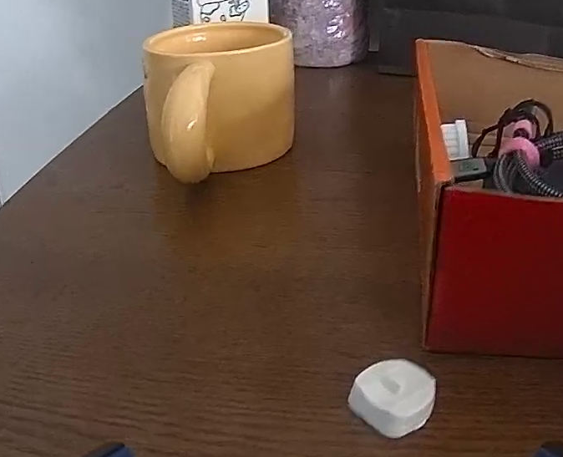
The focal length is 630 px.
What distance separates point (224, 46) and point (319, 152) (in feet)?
0.334

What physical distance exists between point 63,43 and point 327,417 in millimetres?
684

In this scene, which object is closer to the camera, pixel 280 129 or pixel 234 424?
pixel 234 424

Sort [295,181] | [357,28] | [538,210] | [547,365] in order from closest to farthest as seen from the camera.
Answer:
[538,210], [547,365], [295,181], [357,28]

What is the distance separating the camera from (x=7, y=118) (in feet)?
2.662

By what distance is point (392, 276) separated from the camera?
0.278 m

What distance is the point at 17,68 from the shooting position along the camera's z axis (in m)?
0.771

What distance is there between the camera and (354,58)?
59.4 cm

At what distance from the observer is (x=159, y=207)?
34.5 cm

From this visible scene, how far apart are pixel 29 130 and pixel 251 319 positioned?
0.678 m

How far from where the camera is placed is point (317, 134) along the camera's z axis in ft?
1.413

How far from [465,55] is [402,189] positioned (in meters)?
0.107

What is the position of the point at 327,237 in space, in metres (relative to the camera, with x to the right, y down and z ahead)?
(0.023, 0.004, 0.310)

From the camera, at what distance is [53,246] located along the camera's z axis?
31.3 cm

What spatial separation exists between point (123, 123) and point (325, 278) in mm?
260

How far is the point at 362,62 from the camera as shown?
0.601 metres

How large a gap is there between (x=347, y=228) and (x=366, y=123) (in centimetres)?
15.7

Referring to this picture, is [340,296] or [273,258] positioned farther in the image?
[273,258]

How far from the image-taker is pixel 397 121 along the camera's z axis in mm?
453

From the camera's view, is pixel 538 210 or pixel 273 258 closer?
pixel 538 210

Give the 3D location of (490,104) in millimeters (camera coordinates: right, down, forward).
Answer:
(138, -85, 396)

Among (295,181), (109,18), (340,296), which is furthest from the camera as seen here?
(109,18)

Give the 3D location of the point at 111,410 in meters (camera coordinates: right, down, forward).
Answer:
(-0.062, 0.064, 0.212)
